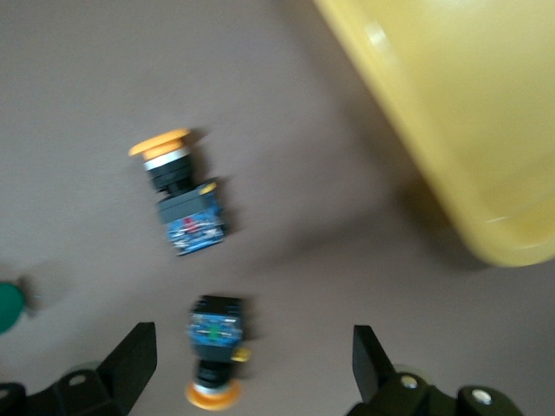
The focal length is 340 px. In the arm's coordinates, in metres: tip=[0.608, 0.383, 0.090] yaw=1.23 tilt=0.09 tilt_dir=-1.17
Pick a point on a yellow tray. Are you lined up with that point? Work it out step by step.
Yellow tray: pixel (460, 71)
Going straight down, the gripper lands at: (272, 265)
Offset right in the image ~ 0.125 m
Offset up in the image ~ 0.137 m
Image right, in the arm's axes = (cos(yaw), sin(yaw)) = (cos(1.23), sin(1.23)) = (0.334, 0.942)
Image up, in the arm's axes = (-sin(yaw), cos(yaw)) = (-0.942, 0.334)
Move = offset right * image right + offset up * image up = 0.125 * (0.334, 0.942) + 0.137 * (-0.942, 0.334) = (-0.087, 0.164) m
Target = tip + move = (0.608, 0.383) + (-0.087, 0.164) = (0.521, 0.547) m
Length of the move = sqrt((-0.087)**2 + 0.164**2) = 0.186 m
Lined up (within 0.02 m)? 0.186 >= 0.02, so no
